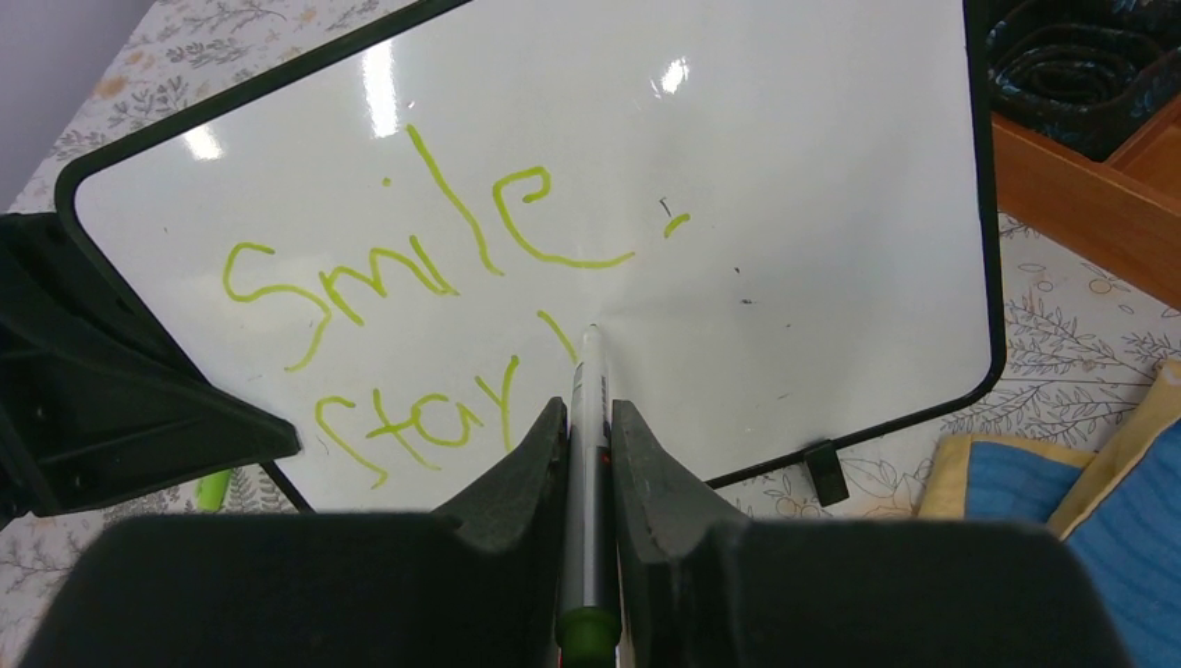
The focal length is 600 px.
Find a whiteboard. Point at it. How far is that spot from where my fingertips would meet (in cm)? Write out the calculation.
Where the fingertips would meet: pixel (592, 415), depth ≈ 14.9 cm
Whiteboard: pixel (674, 170), depth ≈ 20.9 cm
Ahead = object depth − fingertip depth = 20.9 − 14.9 = 6.0 cm
Right of the fingertips ≈ 2.8 cm
Down from the fingertips ≈ -7.8 cm
Distance = √(ahead² + right² + down²) = √(6.0² + 2.8² + (-7.8)²) = 10.2 cm
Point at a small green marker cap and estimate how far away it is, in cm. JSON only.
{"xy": [588, 625], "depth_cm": 7.9}
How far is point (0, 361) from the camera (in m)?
0.200
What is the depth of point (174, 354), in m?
0.228
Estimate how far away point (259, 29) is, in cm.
55.4
